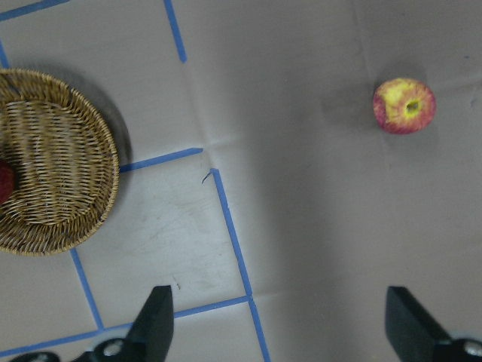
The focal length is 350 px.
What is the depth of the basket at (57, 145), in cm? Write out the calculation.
Physical size: about 22.8 cm
Edges: (59, 80), (59, 252)
Size in pixels = 252 - 80 = 172 px
Distance from the camera = focal length * physical size / size in pixels = 350 * 22.8 / 172 = 46.4 cm
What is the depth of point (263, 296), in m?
0.53
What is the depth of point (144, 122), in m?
0.48
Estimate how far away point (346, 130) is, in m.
0.48
